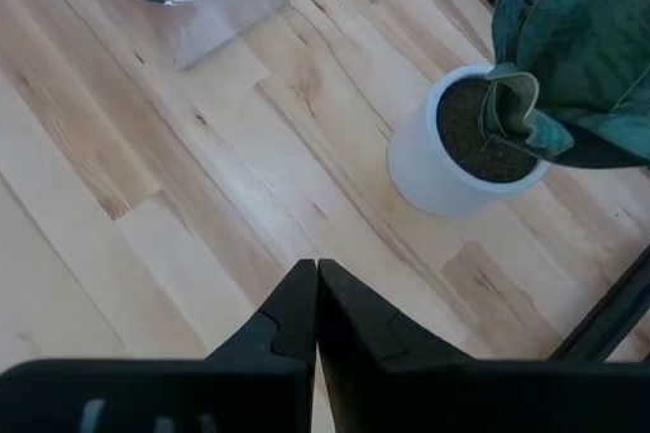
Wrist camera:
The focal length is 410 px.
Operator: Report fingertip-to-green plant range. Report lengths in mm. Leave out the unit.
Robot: 178
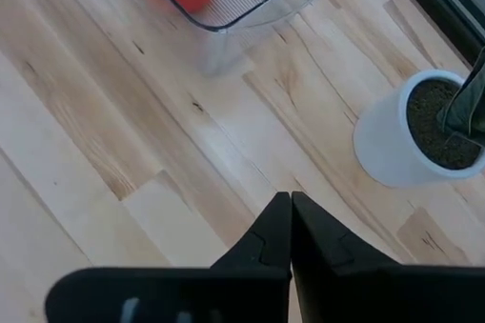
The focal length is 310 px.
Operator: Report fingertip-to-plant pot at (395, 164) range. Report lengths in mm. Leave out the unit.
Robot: 194
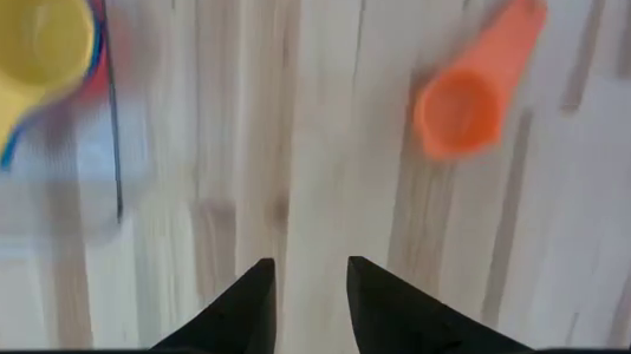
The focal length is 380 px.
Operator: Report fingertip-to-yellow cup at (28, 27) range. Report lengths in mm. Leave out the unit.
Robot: 262
